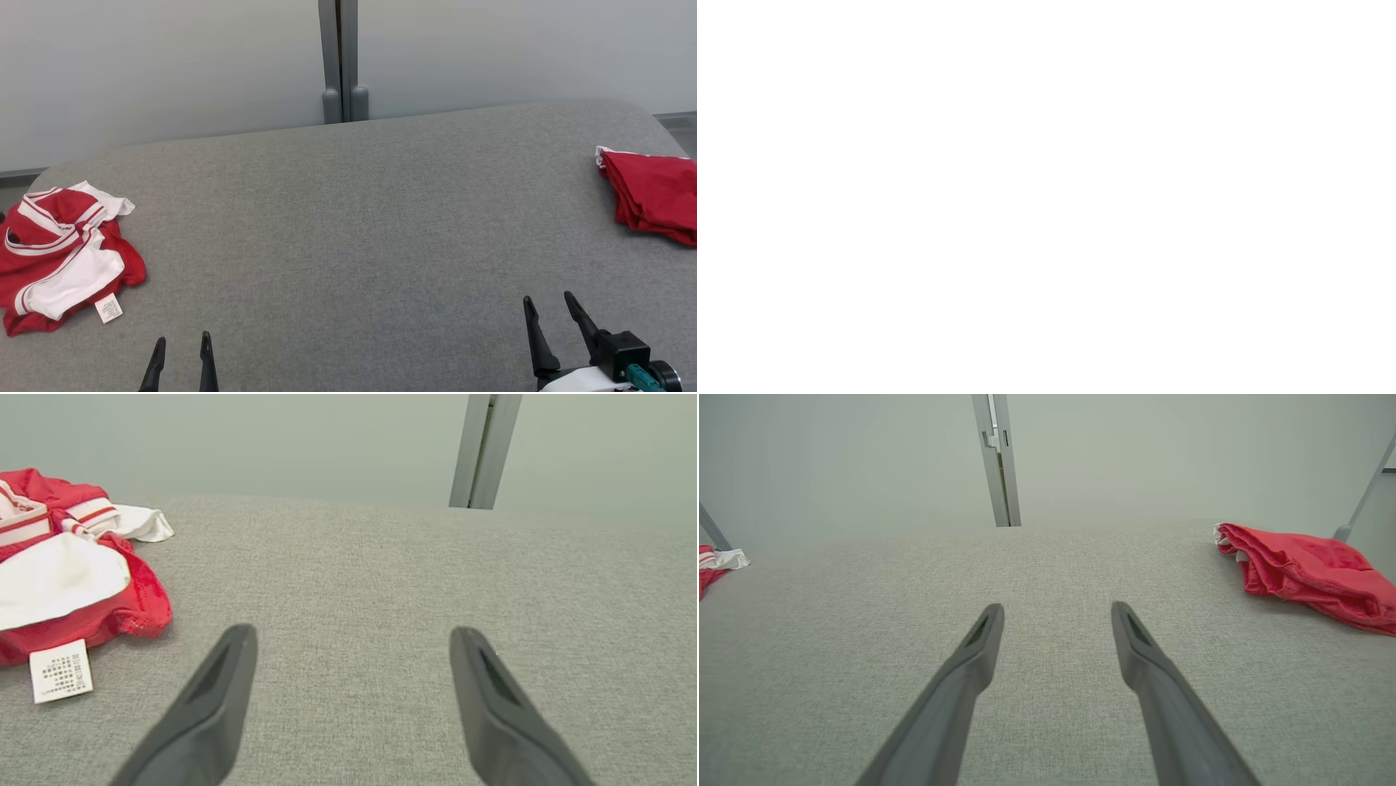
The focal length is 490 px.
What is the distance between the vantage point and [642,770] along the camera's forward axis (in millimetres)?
222

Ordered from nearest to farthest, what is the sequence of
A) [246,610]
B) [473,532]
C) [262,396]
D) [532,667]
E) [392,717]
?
[392,717] < [532,667] < [246,610] < [473,532] < [262,396]

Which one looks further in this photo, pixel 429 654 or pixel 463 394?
pixel 463 394

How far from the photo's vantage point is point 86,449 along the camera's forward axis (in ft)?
2.536

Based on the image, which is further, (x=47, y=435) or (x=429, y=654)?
(x=47, y=435)

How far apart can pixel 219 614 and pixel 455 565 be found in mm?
181

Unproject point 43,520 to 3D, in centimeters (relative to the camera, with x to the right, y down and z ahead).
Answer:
(-20.1, -4.6, 31.0)

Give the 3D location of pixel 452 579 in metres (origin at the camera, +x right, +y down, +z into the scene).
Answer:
(0.075, -0.008, 0.351)

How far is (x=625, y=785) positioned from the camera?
0.216 m

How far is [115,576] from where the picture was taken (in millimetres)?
261

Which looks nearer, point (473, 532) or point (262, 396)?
point (473, 532)

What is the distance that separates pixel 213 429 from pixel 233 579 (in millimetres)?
504

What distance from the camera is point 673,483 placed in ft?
2.613

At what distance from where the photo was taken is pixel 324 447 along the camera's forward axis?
30.28 inches

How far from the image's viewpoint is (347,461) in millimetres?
781

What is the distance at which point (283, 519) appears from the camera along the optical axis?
1.417 ft

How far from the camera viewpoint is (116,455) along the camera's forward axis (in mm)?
778

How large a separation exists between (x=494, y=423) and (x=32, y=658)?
70.8cm

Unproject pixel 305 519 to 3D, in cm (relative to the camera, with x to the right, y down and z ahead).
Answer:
(-3.9, -6.4, 43.4)

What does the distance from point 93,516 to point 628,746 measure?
370 mm

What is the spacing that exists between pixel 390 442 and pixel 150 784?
753 millimetres

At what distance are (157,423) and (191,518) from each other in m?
0.409

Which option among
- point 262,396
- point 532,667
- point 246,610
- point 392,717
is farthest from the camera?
point 262,396
